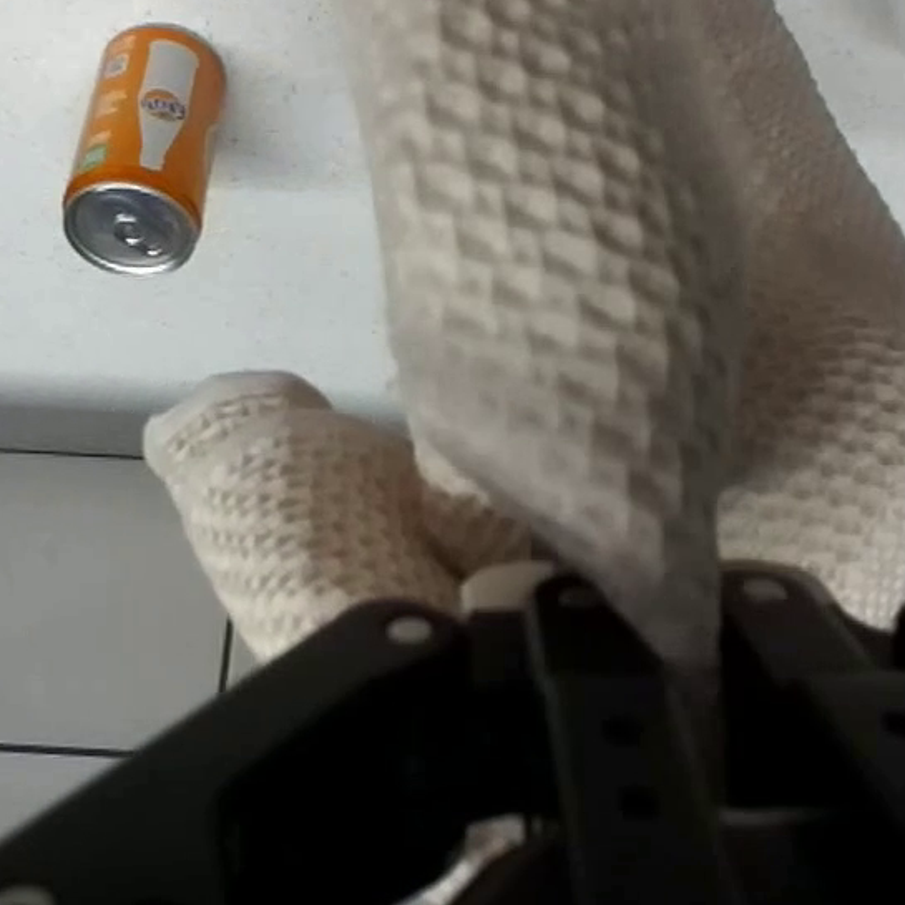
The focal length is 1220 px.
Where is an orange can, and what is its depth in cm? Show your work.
Pixel: (140, 175)
Endpoints: (82, 137), (209, 160)
Size in the image = sqrt((209 - 82)^2 + (160 - 137)^2) = 129 px
Real size ≈ 5.3 cm
Depth = focal length * real size / size in the image = 1220 * 5.3 / 129 = 50.1 cm
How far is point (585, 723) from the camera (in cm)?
9.9
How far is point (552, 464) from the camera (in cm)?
12.9
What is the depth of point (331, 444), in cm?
16.9
